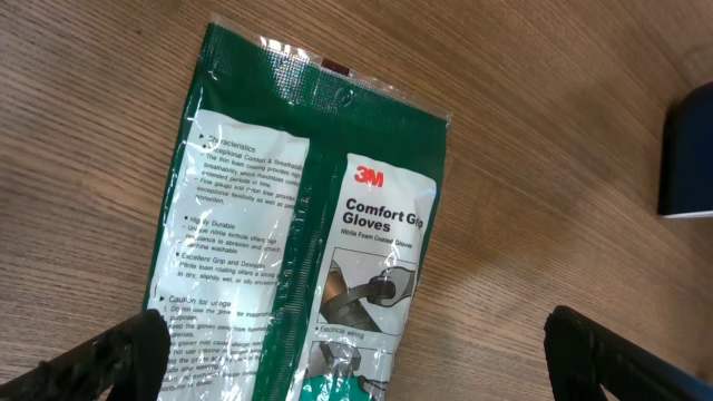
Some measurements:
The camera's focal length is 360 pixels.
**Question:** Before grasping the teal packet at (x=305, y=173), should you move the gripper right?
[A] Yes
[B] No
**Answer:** B

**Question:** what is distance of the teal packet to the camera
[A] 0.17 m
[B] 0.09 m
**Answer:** A

